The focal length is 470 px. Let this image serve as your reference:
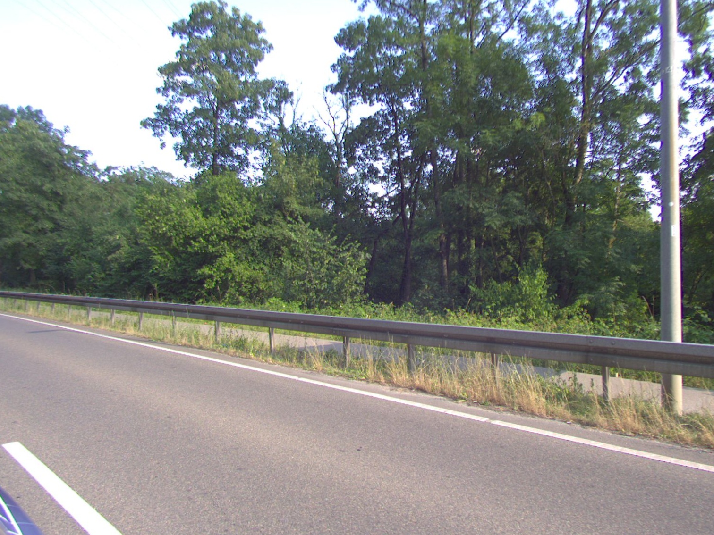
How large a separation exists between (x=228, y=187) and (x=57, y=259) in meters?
21.3

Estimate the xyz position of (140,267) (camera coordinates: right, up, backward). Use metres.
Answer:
(-10.79, 0.00, -24.01)

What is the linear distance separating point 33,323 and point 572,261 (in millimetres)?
18476

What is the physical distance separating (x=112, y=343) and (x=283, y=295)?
21.2ft

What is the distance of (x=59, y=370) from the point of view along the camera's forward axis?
779 centimetres

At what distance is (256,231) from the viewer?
60.7ft

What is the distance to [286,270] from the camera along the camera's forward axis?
19.0 metres

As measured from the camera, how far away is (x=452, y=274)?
21.3 m

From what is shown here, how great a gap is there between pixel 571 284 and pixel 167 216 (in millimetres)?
15951

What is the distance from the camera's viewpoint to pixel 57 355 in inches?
367

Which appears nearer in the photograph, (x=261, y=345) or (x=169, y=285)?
(x=261, y=345)

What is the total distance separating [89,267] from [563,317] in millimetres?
30005

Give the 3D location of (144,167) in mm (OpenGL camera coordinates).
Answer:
(-26297, 12083, -59539)

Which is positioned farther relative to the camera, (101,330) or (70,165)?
(70,165)

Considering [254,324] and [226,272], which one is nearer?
[254,324]

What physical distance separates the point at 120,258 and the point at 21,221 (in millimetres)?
18173

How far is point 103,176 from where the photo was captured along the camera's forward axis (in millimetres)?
47191

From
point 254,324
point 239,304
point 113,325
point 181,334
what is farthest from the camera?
point 239,304

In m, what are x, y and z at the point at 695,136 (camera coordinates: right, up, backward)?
(3.37, 1.27, -4.56)

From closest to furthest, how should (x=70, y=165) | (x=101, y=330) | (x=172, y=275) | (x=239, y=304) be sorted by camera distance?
1. (x=101, y=330)
2. (x=239, y=304)
3. (x=172, y=275)
4. (x=70, y=165)

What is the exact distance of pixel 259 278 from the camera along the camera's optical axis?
18161 mm

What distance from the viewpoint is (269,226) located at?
63.3ft

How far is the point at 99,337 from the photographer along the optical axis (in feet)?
39.9
